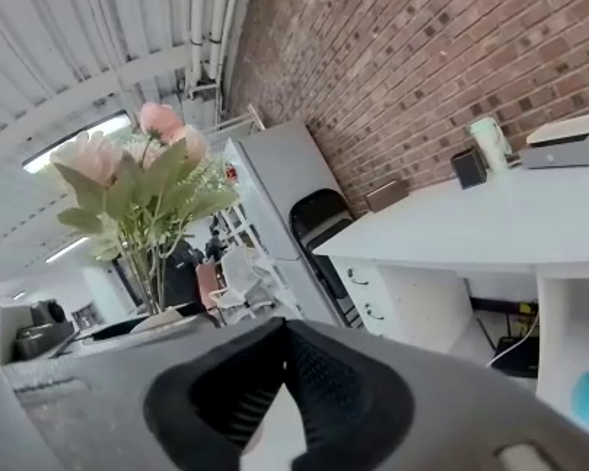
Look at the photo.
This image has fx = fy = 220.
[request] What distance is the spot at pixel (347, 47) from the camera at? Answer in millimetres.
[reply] Maybe 910mm.
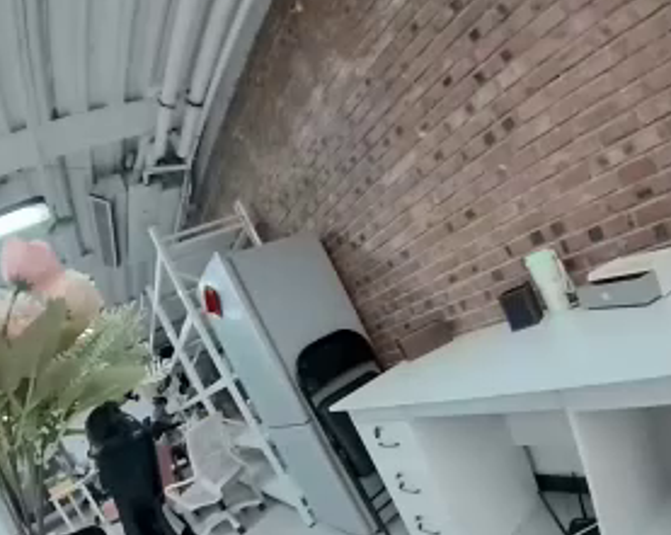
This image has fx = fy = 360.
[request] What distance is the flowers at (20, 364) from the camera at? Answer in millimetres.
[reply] Maybe 150mm.
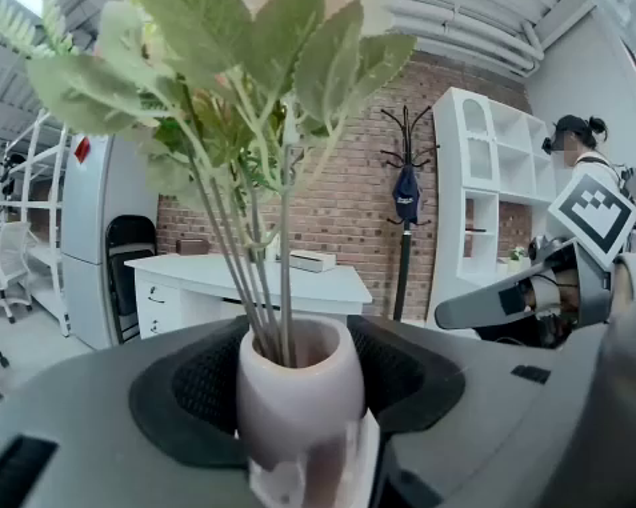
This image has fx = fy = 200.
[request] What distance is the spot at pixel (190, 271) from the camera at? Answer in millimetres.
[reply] Maybe 911mm.
